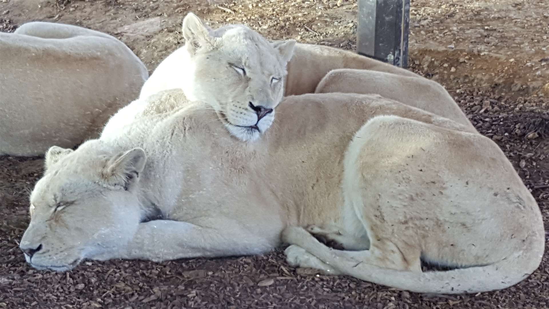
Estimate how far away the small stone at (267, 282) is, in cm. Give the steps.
Opposite edges: (257, 285), (274, 280)
Actual span ~ 12.7 cm
Span in the image = sqrt((274 - 257)**2 + (285 - 280)**2) = 18 px
Focal length ~ 610 px
Distance = focal length * actual span / span in the image = 610 * 12.7 / 18 = 430.4 cm
